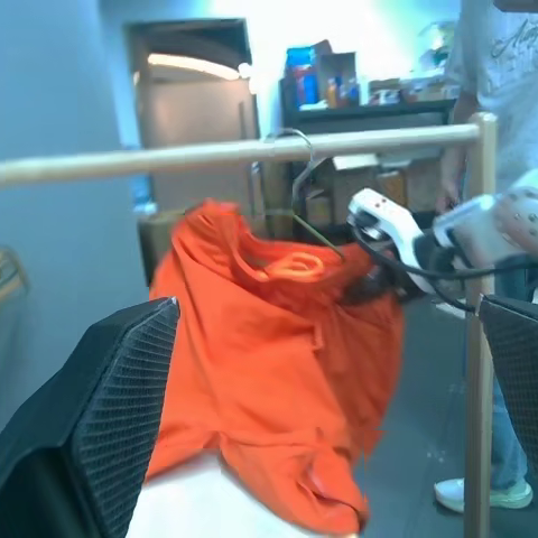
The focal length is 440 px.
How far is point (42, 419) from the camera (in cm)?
6.0
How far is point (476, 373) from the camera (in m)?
0.498
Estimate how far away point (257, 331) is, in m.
0.482
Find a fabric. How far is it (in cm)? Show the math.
Pixel: (284, 376)
Endpoints: (242, 480), (293, 243)
Size in pixels = sqrt((293 - 242)^2 + (480 - 243)^2) = 242 px
True size ≈ 24.7 cm
Depth = focal length * true size / size in pixels = 440 * 24.7 / 242 = 44.9 cm
